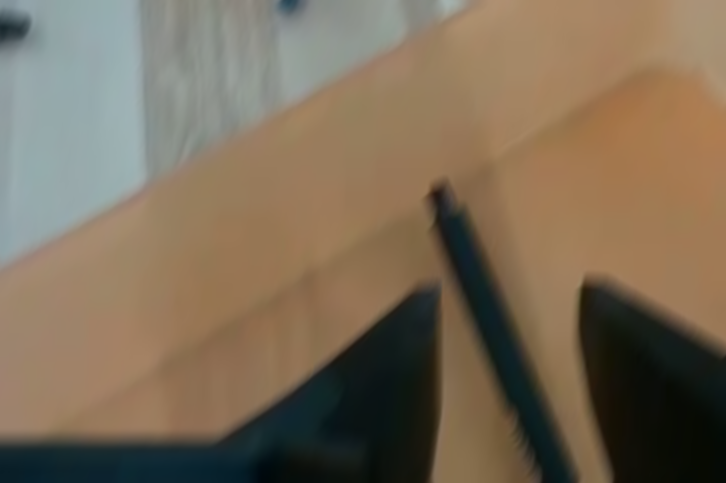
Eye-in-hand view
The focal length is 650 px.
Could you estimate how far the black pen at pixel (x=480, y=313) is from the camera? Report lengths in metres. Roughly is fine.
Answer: I'd estimate 0.18 m.
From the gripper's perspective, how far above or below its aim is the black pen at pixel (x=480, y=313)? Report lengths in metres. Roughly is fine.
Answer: It's 0.04 m down.
